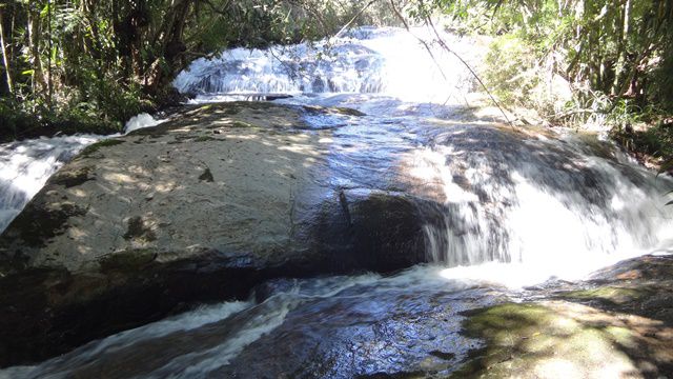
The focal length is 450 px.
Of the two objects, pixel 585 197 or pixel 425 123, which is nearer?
pixel 585 197

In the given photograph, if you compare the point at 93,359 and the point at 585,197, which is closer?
the point at 93,359

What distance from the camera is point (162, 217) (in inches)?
147

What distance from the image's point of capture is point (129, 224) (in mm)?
3643

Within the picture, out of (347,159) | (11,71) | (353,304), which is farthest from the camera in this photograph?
(11,71)

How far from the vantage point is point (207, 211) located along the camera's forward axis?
385cm

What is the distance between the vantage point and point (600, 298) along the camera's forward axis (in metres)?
2.68

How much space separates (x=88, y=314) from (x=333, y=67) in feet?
35.6

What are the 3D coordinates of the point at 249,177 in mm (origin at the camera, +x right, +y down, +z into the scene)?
(-827, -115, 4312)

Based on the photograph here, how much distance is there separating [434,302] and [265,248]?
145 centimetres

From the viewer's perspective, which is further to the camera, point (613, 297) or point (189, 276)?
point (189, 276)

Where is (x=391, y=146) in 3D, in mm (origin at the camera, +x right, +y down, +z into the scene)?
(719, -555, 5895)

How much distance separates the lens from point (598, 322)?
2.26 m

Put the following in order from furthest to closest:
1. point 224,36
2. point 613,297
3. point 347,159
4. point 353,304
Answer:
1. point 224,36
2. point 347,159
3. point 353,304
4. point 613,297

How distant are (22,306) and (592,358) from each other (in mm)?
3480

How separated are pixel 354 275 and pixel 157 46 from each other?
606 cm

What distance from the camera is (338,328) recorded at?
283 centimetres

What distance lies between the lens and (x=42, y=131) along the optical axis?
624 cm

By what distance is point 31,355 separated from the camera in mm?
3115

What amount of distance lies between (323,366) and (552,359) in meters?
1.11

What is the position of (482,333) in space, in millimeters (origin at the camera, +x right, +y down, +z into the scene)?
(772, 761, 2398)

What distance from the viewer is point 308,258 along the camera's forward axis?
152 inches

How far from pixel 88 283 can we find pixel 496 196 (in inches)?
156
